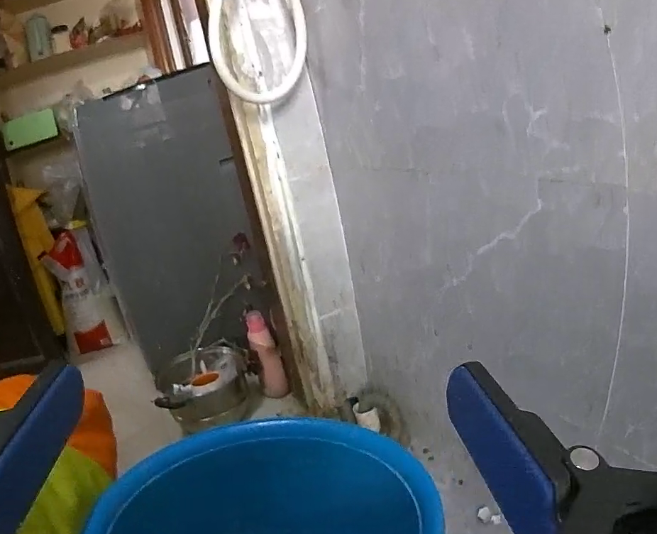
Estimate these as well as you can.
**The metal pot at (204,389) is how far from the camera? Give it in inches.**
38.5 in.

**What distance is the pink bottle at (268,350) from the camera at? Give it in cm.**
107.7 cm.

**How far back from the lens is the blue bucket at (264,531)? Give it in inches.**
16.2 in.

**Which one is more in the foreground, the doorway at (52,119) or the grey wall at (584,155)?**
The grey wall.

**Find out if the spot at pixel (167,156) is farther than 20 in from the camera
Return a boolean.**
True

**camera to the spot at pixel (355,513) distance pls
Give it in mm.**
367 mm.

